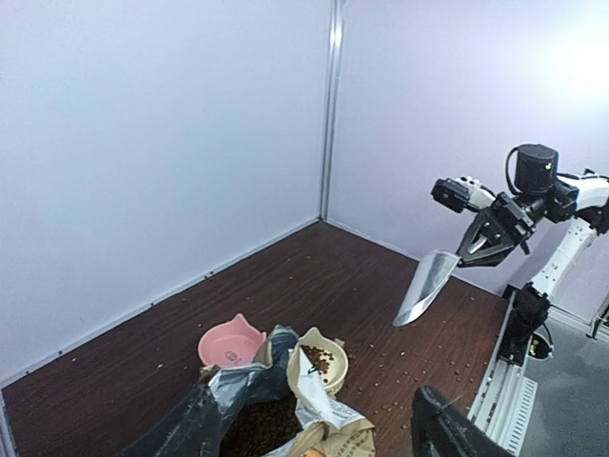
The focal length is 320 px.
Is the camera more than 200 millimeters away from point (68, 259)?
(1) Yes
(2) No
1

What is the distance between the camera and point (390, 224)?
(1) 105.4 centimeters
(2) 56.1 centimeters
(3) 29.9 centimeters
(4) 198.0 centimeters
1

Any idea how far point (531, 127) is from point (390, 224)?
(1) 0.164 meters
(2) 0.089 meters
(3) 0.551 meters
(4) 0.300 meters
3

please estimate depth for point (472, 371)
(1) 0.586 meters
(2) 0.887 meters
1

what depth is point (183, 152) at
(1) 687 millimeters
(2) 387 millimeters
1

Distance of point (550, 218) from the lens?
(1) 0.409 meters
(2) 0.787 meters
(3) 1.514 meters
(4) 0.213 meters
1

